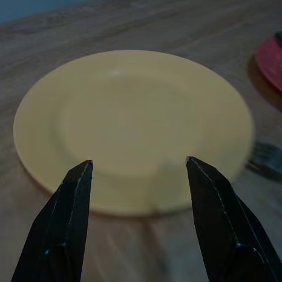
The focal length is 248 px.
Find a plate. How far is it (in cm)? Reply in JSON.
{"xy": [130, 125], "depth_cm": 23.0}
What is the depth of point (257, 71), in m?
0.296
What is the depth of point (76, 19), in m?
0.405
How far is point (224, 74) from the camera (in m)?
0.292
